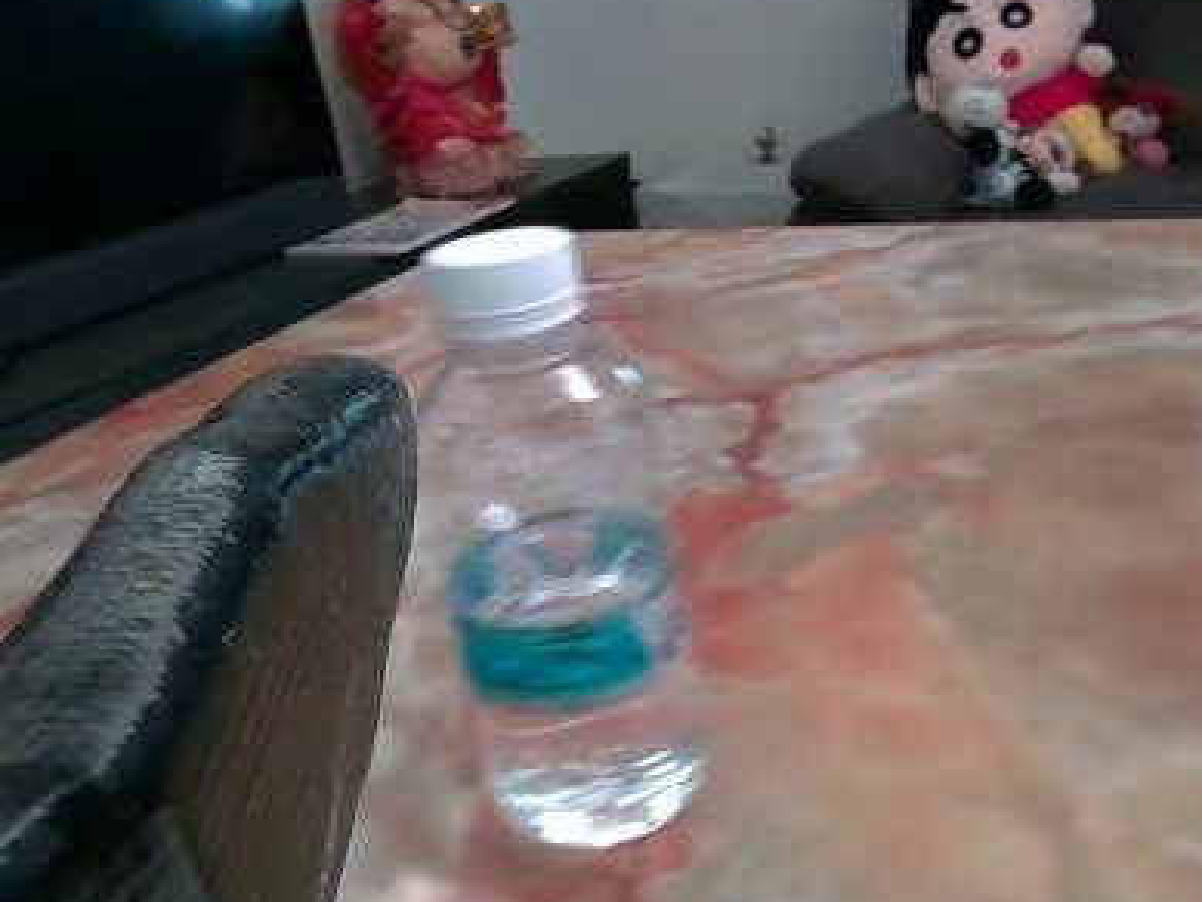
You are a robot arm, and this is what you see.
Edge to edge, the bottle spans 5cm.
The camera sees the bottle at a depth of 25cm.
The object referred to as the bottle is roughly 14cm long.
